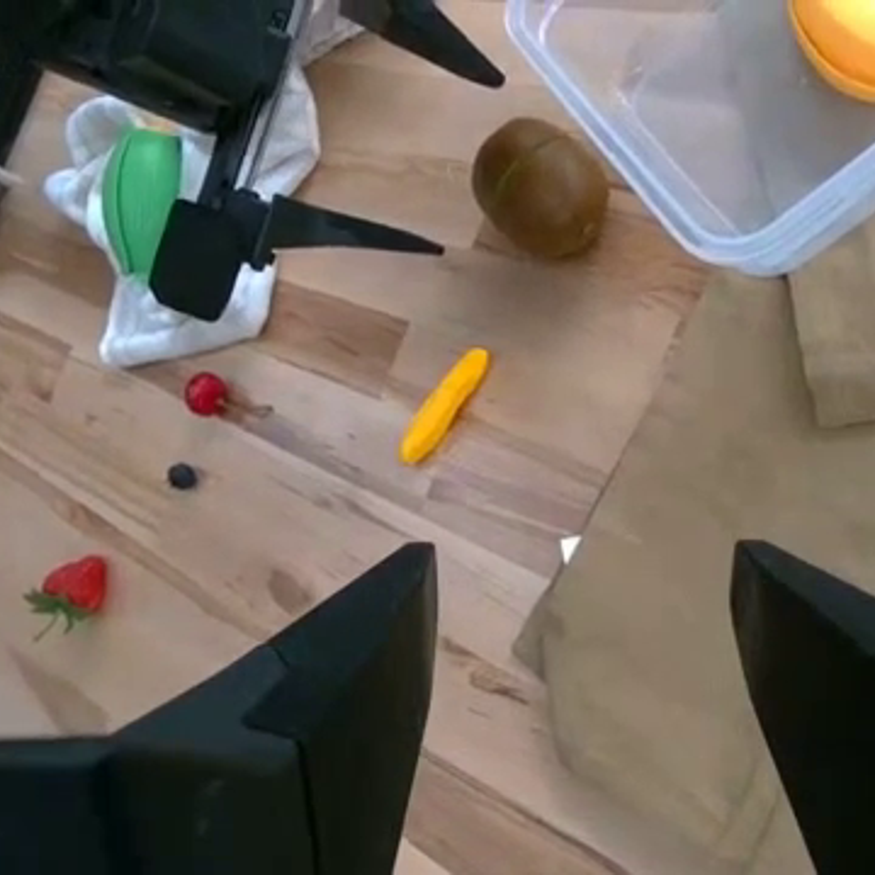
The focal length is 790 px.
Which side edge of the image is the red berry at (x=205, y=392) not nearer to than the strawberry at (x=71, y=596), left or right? left
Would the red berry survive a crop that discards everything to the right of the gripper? yes
